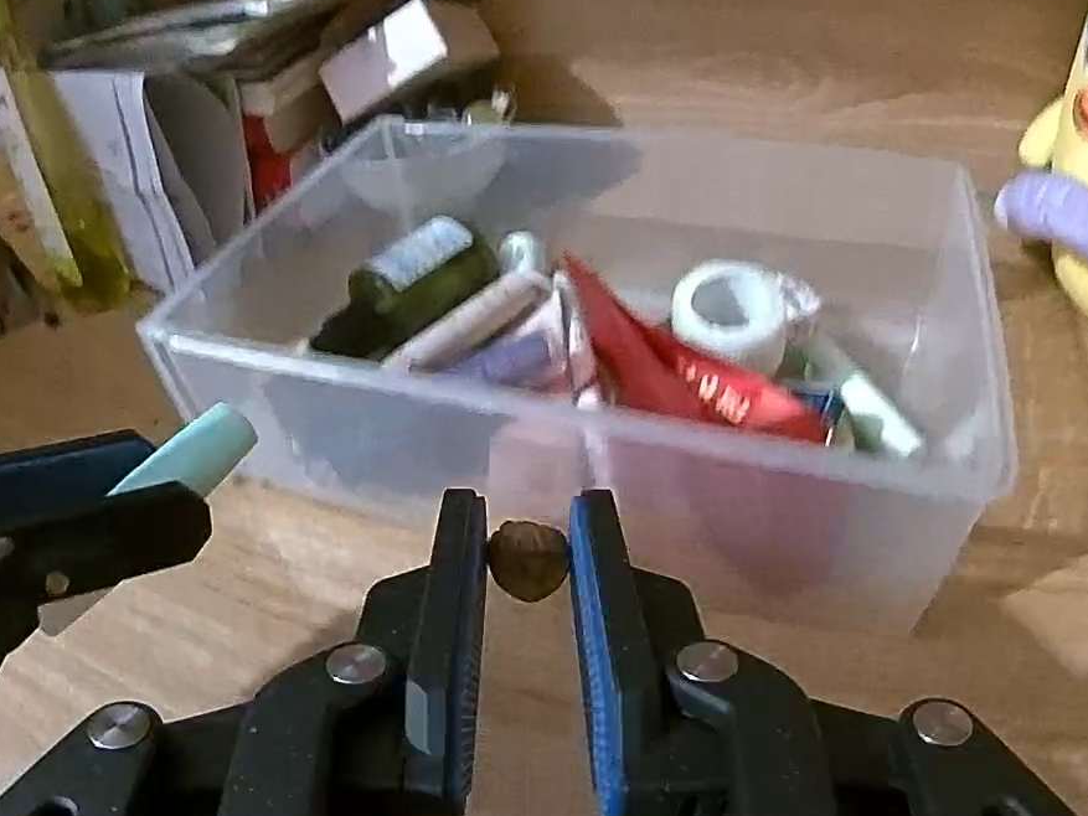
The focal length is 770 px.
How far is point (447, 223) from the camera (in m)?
0.325
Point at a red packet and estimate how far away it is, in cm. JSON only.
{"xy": [658, 373], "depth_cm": 22.4}
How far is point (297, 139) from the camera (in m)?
0.401
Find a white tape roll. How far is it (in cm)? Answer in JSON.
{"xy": [727, 306], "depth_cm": 25.2}
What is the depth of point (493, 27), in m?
0.418
